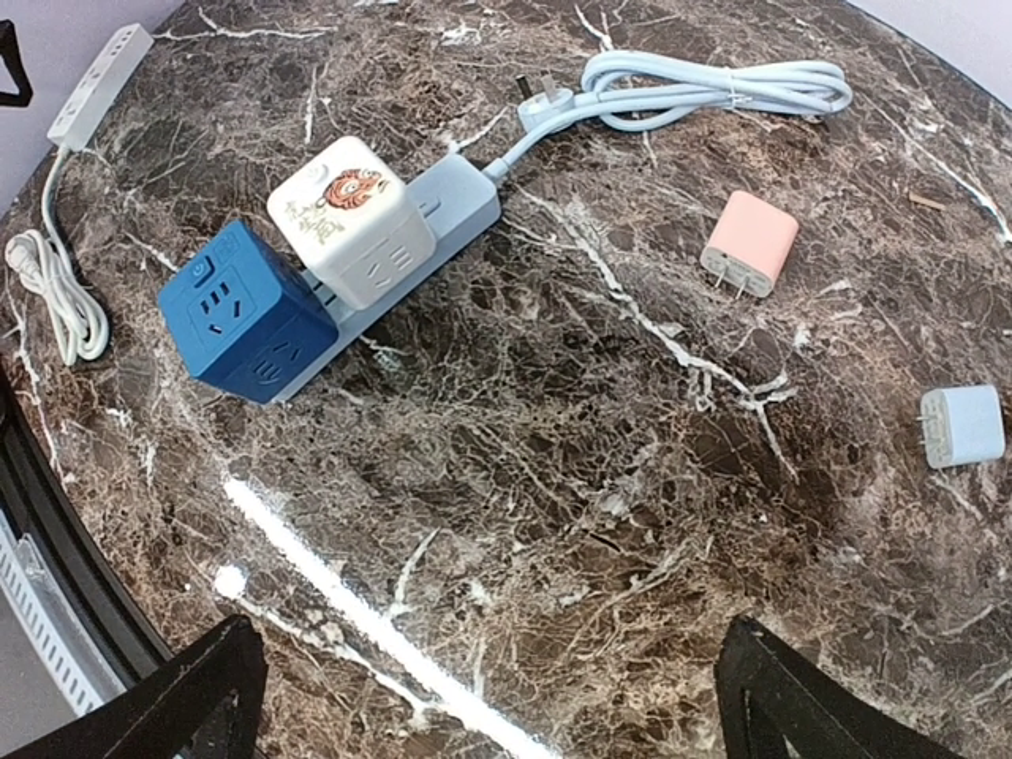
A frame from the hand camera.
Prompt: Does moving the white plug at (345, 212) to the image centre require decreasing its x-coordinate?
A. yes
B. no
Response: B. no

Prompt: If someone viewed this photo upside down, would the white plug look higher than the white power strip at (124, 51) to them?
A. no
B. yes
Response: B. yes

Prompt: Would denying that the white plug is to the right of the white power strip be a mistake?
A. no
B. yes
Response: B. yes

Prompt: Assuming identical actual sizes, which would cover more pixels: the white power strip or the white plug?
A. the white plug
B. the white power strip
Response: A. the white plug

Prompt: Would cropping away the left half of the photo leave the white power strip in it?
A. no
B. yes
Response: A. no

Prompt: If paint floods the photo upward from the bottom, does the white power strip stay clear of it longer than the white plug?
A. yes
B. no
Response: A. yes

